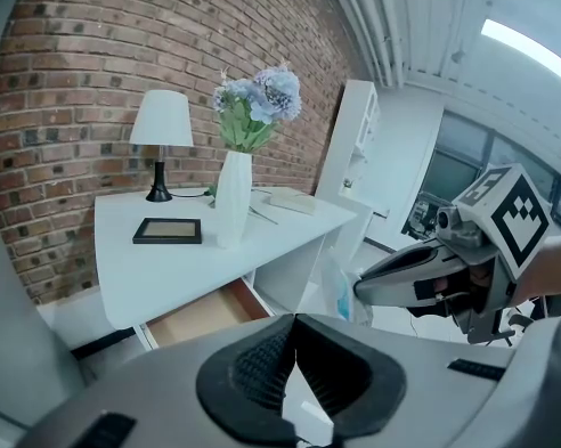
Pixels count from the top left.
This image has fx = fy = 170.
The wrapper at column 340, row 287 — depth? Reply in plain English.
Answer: Its depth is about 14.8 centimetres.
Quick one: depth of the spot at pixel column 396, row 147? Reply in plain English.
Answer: The camera is 227.8 centimetres from the spot at pixel column 396, row 147.
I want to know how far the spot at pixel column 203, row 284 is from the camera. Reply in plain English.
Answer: 27.5 centimetres.
